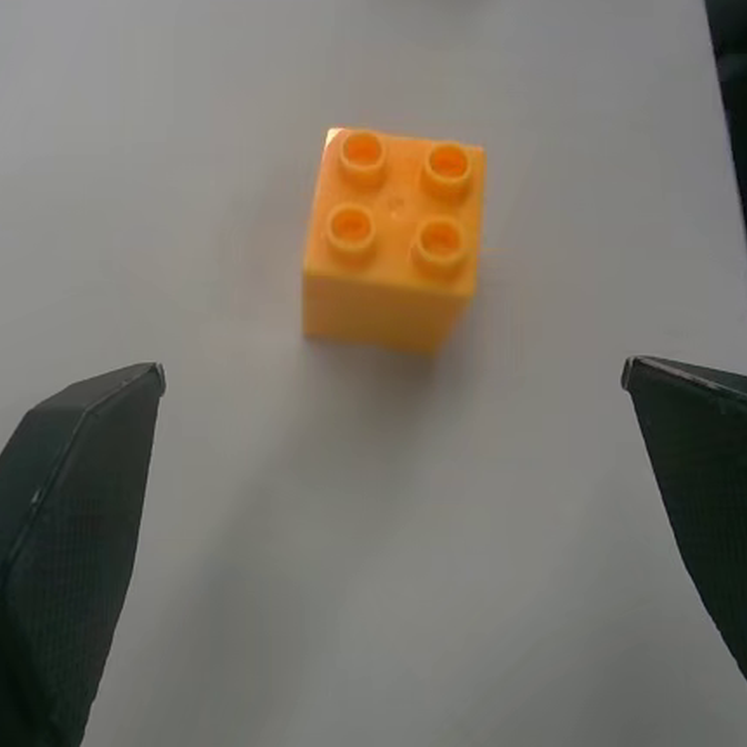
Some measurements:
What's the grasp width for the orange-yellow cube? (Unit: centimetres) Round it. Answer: 3 centimeters
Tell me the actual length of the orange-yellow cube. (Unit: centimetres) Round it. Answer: 4 centimeters
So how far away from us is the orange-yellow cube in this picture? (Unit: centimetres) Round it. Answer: 12 centimeters
